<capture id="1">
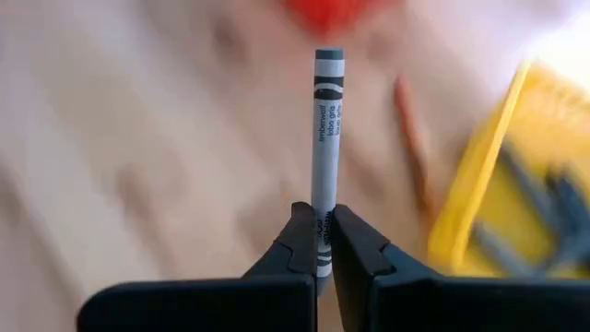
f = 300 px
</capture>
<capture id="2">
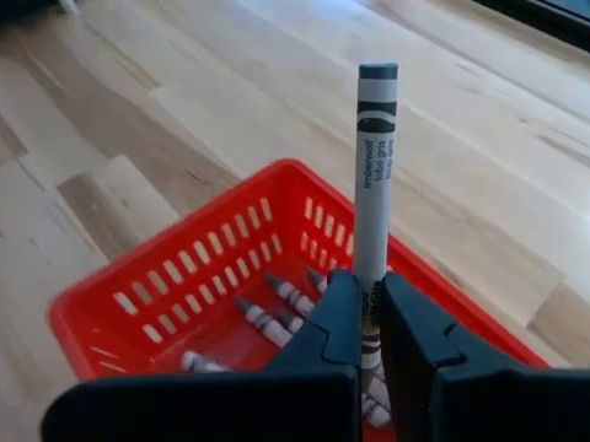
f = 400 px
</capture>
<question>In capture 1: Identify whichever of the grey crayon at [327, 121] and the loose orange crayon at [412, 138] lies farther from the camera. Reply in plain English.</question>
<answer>Out of the grey crayon at [327, 121] and the loose orange crayon at [412, 138], the one further from the camera is the loose orange crayon.</answer>
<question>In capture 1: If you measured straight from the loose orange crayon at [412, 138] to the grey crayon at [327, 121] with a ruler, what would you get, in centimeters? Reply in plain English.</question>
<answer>A straight line from the loose orange crayon at [412, 138] to the grey crayon at [327, 121] would be 11.8 cm long.</answer>
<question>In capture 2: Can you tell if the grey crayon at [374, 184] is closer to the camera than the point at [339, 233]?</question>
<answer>Yes.</answer>
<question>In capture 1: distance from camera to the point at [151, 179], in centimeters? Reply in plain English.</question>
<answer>The point at [151, 179] is at a depth of 18.0 cm.</answer>
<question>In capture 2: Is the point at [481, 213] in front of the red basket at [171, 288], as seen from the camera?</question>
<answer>No.</answer>
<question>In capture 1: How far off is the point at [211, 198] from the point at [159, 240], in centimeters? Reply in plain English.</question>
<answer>The direct distance between the point at [159, 240] and the point at [211, 198] works out to 3.8 cm.</answer>
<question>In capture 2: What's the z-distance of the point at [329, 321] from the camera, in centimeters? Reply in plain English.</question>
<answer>The point at [329, 321] sits 7.4 cm from the camera.</answer>
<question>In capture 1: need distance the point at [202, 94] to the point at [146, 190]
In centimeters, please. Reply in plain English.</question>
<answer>In the real scene, the point at [202, 94] and the point at [146, 190] are separated by 7.0 cm, point to point.</answer>
